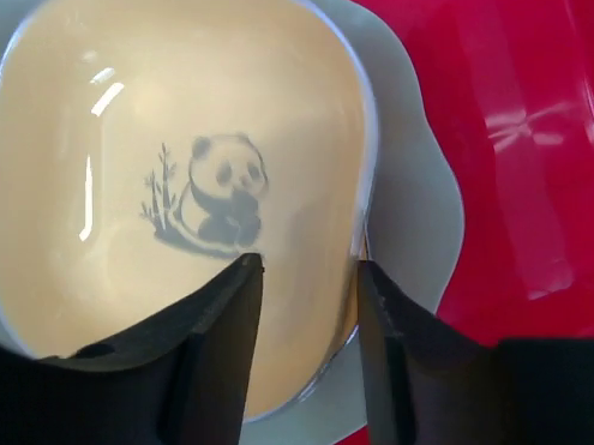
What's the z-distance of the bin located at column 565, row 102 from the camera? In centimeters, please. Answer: 24.7 cm
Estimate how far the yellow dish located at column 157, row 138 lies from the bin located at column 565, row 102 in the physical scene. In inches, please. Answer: 8.4 in
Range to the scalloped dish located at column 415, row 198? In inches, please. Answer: 7.8 in
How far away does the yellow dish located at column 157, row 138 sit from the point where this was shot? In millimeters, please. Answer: 197 mm
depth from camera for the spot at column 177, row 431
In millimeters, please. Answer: 80 mm
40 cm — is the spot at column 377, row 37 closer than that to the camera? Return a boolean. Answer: true
